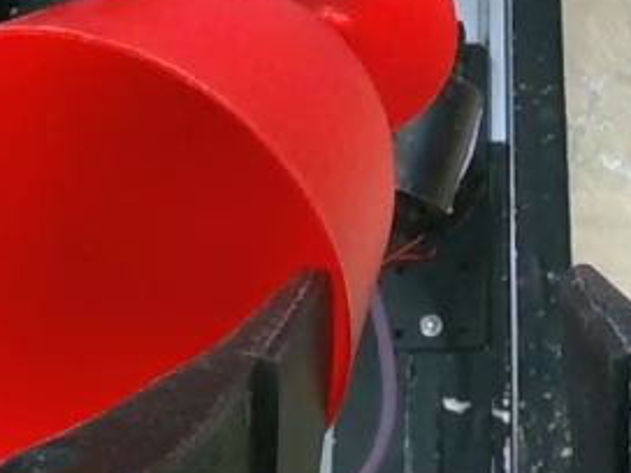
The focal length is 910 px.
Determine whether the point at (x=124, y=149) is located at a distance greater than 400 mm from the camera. no
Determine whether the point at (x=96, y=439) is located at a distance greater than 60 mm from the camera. yes
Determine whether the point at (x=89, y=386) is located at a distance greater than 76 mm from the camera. yes
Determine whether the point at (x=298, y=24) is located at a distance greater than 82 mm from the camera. yes
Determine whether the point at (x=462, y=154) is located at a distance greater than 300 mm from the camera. yes
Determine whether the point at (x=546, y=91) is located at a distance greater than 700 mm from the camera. no
